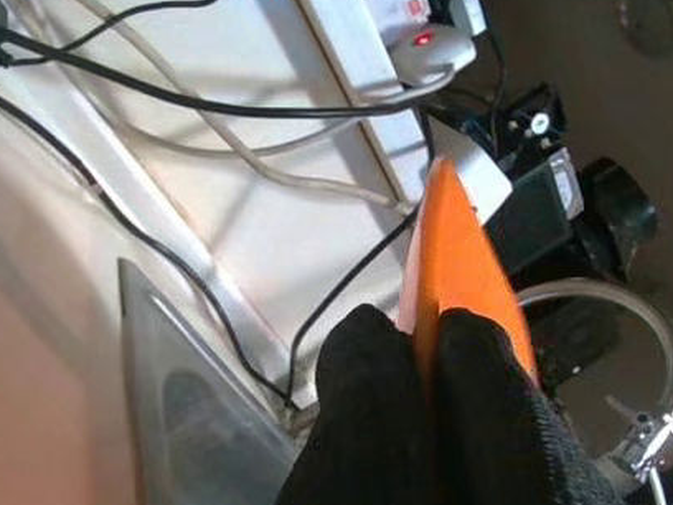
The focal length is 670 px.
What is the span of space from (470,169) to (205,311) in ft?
0.848

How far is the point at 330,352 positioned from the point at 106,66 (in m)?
0.386

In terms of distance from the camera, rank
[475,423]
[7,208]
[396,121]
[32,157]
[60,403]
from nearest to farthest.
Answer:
1. [475,423]
2. [60,403]
3. [7,208]
4. [32,157]
5. [396,121]

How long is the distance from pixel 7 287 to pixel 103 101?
230 mm

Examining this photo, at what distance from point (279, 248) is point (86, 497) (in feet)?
1.201

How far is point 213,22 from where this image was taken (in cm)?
49.2

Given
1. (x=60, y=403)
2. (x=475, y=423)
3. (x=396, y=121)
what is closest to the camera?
(x=475, y=423)

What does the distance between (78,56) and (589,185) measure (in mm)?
646

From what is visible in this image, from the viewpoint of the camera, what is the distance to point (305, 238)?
609 mm

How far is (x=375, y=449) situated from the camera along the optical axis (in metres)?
0.065

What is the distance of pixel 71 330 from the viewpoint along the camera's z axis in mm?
335

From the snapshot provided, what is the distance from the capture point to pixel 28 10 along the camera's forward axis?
0.429 m

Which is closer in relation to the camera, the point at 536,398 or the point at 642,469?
the point at 536,398

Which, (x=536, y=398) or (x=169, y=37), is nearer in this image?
(x=536, y=398)

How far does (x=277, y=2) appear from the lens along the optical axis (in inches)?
19.68

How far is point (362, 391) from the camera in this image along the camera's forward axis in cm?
7.3

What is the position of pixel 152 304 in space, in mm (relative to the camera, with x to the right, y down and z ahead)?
(-128, 38, 464)

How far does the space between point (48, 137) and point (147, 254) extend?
0.401 feet

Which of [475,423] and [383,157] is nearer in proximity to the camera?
[475,423]

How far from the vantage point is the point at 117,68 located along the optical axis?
469 millimetres

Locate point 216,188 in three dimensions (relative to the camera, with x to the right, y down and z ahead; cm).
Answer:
(-9.8, -5.0, 55.6)

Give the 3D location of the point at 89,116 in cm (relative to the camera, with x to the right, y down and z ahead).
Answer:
(-17.6, -9.6, 48.7)

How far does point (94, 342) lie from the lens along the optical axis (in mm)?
353
